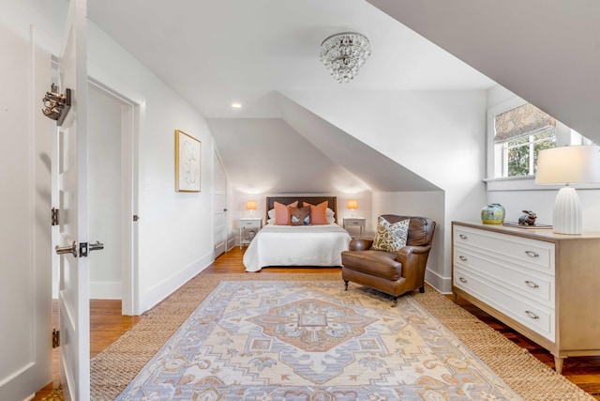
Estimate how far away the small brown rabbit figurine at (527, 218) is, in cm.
219.9
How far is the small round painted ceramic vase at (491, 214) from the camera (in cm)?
247.9
